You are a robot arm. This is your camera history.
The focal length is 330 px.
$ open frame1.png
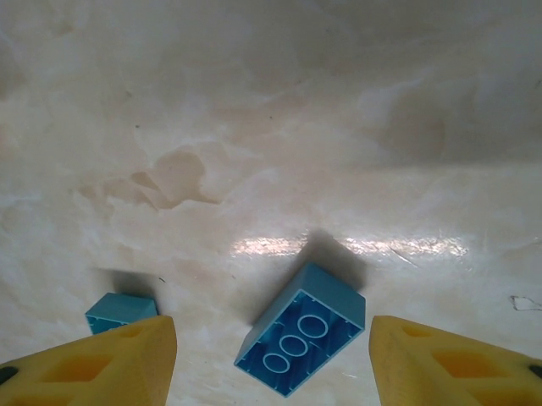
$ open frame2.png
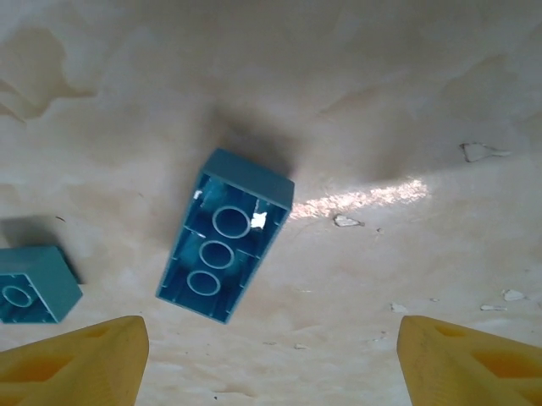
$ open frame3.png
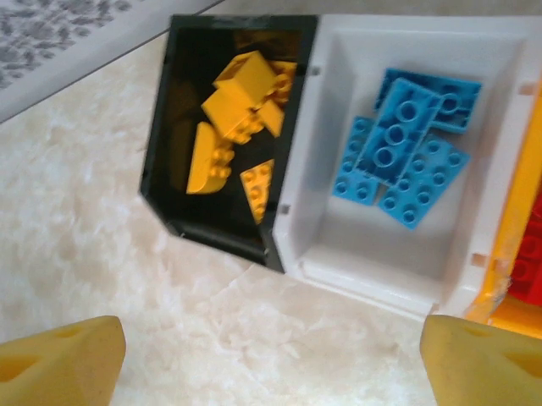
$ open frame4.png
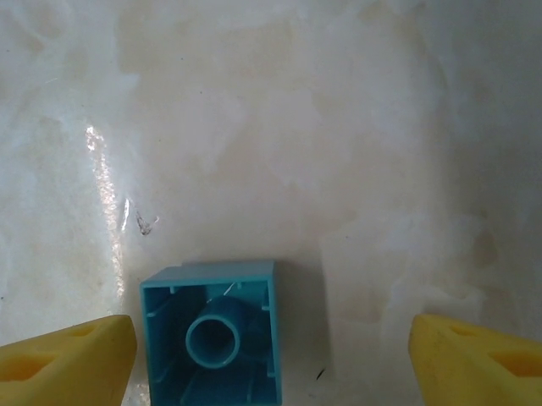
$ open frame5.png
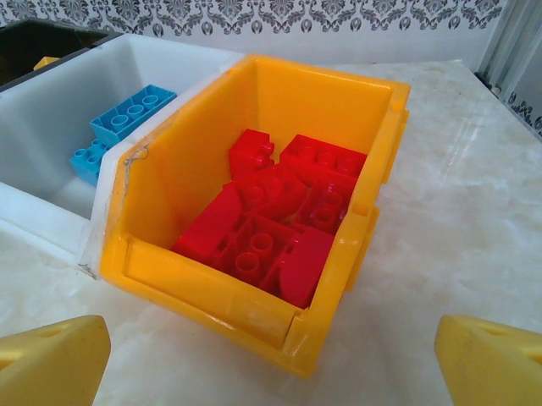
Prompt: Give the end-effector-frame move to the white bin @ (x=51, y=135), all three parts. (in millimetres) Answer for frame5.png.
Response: The displacement from the fingertips to the white bin @ (x=51, y=135) in the end-effector frame is 161 mm left, 14 mm up and 172 mm forward.

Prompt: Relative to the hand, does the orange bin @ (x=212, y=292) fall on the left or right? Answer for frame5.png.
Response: To reach the orange bin @ (x=212, y=292), the hand has to go left.

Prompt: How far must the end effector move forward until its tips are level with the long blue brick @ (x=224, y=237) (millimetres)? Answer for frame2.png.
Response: The along-axis distance from the fingertips to the long blue brick @ (x=224, y=237) works out to 33 mm.

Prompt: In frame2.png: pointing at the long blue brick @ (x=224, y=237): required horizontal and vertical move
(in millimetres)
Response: For a straight-on approach to the long blue brick @ (x=224, y=237), shift the end effector 17 mm left and 11 mm up.

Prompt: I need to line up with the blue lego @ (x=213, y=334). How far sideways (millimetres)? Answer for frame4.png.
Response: Laterally, the blue lego @ (x=213, y=334) lies away from the gripper tips by 16 mm left.

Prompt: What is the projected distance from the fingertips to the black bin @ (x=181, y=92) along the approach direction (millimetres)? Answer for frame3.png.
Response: The gripper's remaining advance to be level with the black bin @ (x=181, y=92) is 215 mm.

